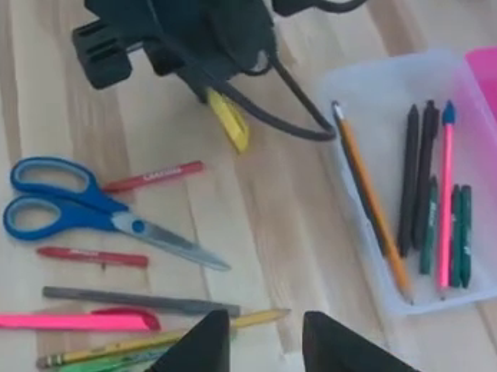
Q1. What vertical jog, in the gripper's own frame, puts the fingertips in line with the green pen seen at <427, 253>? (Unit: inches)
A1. Down 3.0 in

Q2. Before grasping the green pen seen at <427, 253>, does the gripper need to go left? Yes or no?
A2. No

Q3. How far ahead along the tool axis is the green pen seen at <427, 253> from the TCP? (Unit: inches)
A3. 9.8 in

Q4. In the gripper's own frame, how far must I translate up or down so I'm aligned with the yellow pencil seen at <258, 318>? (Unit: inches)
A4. Down 4.6 in

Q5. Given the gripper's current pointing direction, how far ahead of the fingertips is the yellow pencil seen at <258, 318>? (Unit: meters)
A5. 0.217 m

